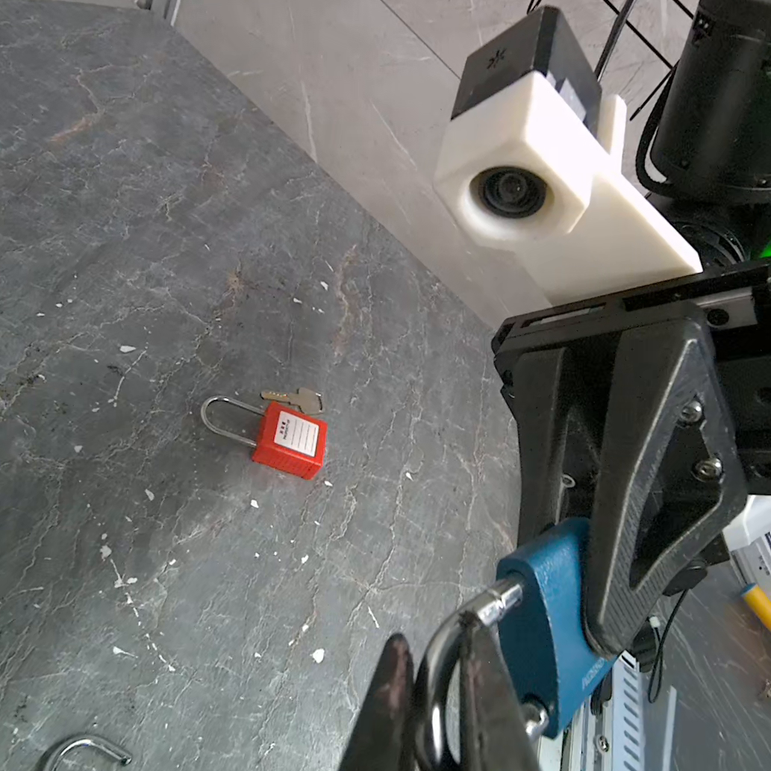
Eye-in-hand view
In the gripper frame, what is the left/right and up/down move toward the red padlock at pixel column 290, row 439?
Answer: To center the red padlock at pixel column 290, row 439 on the tool axis, the gripper moves 4.0 inches left and 4.1 inches down.
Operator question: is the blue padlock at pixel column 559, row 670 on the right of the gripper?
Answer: yes
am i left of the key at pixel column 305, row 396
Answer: no
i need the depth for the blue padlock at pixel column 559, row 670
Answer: Looking through the camera, the blue padlock at pixel column 559, row 670 is about 4.4 inches away.
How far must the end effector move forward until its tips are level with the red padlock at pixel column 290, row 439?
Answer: Along the tool axis, the red padlock at pixel column 290, row 439 sits beyond the tool tip by 9.4 inches.
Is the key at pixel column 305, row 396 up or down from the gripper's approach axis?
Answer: In the tool frame, the vertical direction toward the key at pixel column 305, row 396 is down.
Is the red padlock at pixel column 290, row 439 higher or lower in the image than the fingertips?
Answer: The red padlock at pixel column 290, row 439 is higher in the image.
